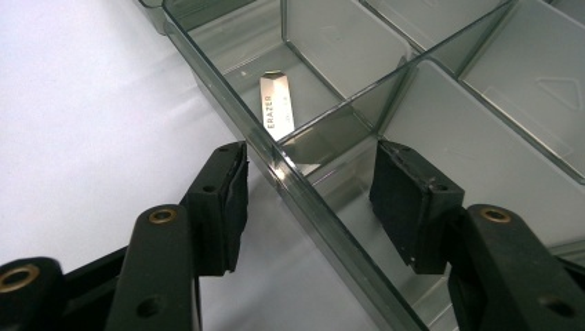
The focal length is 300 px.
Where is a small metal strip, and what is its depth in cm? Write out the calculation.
Position in the image: (276, 106)
Edges: (262, 107), (289, 103)
Apparent size = √((289 - 262)² + (107 - 103)²) = 27 px
True size ≈ 1.1 cm
Depth = focal length × true size / apparent size = 300 × 1.1 / 27 = 12.2 cm
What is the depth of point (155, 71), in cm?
13.5
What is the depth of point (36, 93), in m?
0.13
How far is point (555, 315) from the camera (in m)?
0.04
